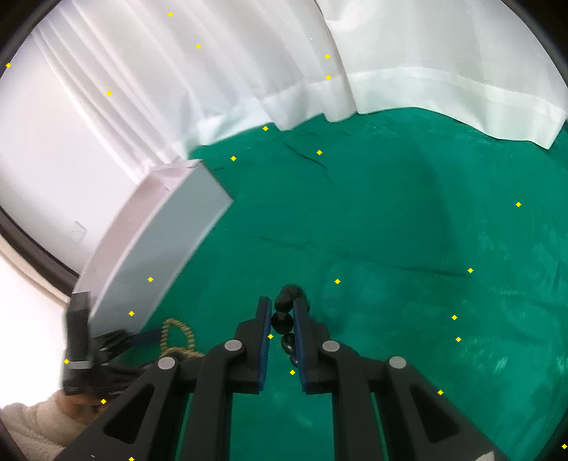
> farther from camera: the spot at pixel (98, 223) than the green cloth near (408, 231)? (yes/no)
yes
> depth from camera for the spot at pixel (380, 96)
32.4 cm
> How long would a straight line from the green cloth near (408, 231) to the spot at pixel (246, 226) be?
23.1 cm
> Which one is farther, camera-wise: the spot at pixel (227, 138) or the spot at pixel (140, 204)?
the spot at pixel (227, 138)
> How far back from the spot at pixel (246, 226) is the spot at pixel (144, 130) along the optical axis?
36.7 cm
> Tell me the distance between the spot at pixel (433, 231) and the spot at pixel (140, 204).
63.9 cm
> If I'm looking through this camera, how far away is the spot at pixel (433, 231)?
19.5 cm
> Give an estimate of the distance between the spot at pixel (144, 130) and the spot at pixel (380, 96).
88.6 cm
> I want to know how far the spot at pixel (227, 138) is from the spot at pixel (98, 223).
87.6 cm
